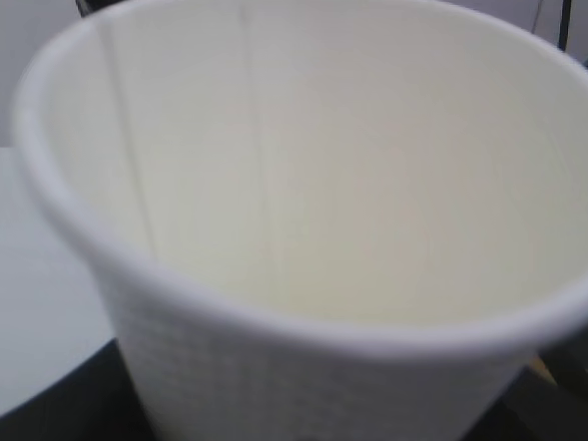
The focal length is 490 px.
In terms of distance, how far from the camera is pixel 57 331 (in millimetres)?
383

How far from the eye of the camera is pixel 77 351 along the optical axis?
0.367 metres

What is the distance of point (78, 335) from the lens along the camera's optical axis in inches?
14.95

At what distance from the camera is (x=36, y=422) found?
0.066 meters

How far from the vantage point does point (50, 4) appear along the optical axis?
535 mm

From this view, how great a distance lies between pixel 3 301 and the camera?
0.405 m

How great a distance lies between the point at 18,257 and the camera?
0.449 meters

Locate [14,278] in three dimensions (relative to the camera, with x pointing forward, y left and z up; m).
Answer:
(0.427, 0.241, -0.050)

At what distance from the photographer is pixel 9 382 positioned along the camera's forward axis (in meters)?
0.345

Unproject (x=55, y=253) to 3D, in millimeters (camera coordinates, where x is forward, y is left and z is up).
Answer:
(456, 220, -31)

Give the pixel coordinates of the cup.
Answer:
(309, 236)

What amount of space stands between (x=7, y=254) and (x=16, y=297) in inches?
2.44
